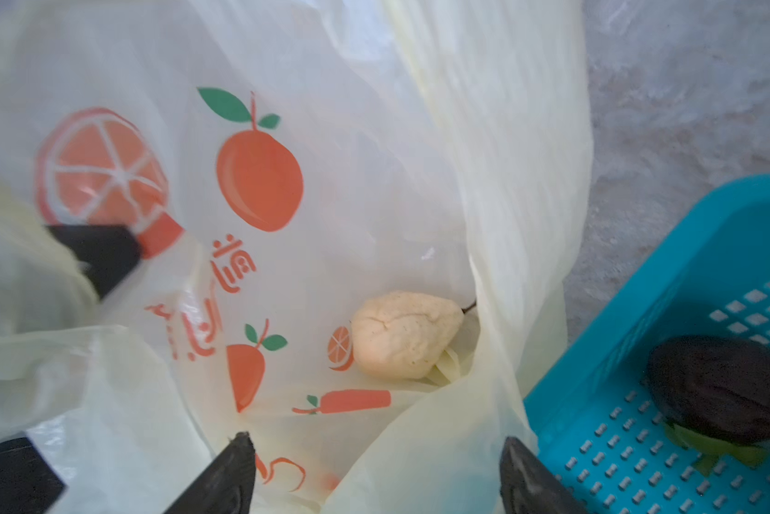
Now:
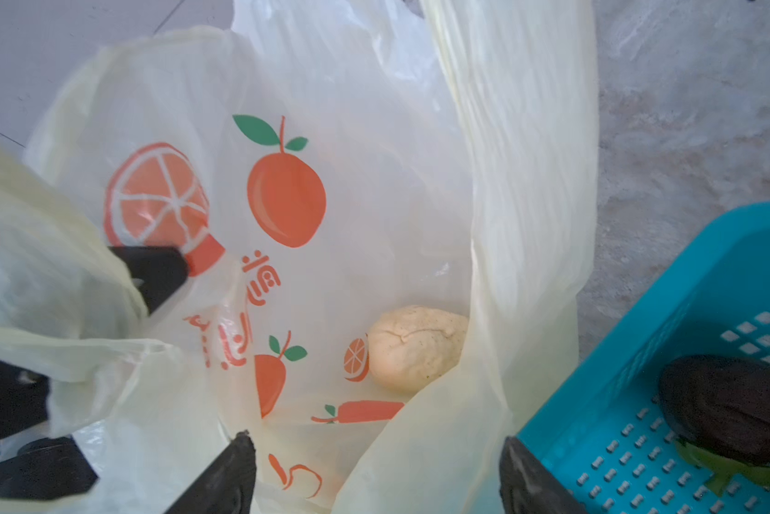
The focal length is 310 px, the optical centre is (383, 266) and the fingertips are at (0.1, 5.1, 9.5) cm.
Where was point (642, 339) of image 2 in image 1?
[631, 322]
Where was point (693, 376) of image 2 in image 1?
[683, 358]
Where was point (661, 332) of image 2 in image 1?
[650, 313]
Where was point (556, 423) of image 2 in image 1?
[544, 409]
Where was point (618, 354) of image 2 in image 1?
[607, 336]
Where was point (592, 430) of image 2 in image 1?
[580, 415]
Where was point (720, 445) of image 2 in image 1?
[709, 426]
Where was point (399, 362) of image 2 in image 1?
[383, 348]
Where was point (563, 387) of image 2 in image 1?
[552, 372]
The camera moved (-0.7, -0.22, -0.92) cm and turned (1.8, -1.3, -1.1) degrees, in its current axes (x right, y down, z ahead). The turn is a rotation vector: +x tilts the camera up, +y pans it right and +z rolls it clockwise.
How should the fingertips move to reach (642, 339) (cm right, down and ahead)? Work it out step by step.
Same point in image 1: (631, 322)
Lens distortion: small
Without the rotation = (631, 322) rotated by (-1.8, 1.3, 1.1) degrees = (643, 338)
Parallax in x = 643 - 642 = 1 px, too small to triangulate
Depth ≈ 14.9 cm
Right of the camera ≈ 12.5 cm
Down from the camera ≈ 3.3 cm
Offset = (right, down, depth) - fingertips = (12.5, 3.3, 14.9) - (0.1, 5.1, 9.5) = (12.4, -1.8, 5.4) cm
Between the fingers? no
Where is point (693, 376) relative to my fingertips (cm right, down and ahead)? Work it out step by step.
Same point in image 1: (683, 358)
Lens distortion: small
Without the rotation = (683, 358) rotated by (-1.8, 1.3, 1.1) degrees = (698, 377)
Parallax in x = 698 - 693 = 5 px, too small to triangulate
Depth ≈ 17.8 cm
Right of the camera ≈ 17.9 cm
Down from the camera ≈ 5.9 cm
Offset = (right, down, depth) - fingertips = (17.9, 5.9, 17.8) - (0.1, 5.1, 9.5) = (17.8, 0.8, 8.3) cm
Between the fingers? no
